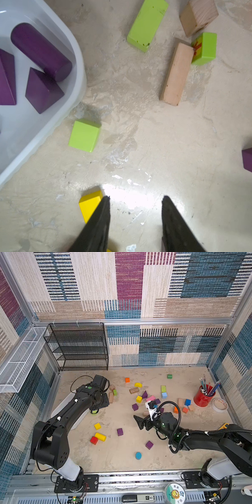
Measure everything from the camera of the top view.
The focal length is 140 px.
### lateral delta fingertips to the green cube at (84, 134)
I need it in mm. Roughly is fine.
left 61 mm

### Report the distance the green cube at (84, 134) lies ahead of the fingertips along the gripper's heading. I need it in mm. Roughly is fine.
80 mm

